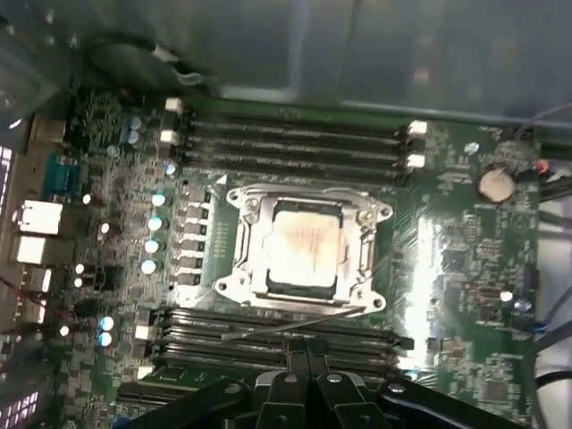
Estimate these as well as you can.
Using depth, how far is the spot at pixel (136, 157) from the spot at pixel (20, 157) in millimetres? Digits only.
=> 62
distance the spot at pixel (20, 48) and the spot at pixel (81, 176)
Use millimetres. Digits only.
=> 88
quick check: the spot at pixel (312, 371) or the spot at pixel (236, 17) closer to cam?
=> spot at pixel (312, 371)
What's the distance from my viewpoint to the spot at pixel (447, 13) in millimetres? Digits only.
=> 139
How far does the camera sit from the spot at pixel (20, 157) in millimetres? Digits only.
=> 196
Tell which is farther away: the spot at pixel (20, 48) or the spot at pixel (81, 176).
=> spot at pixel (81, 176)
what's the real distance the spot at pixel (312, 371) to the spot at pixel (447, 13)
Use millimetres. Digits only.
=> 147
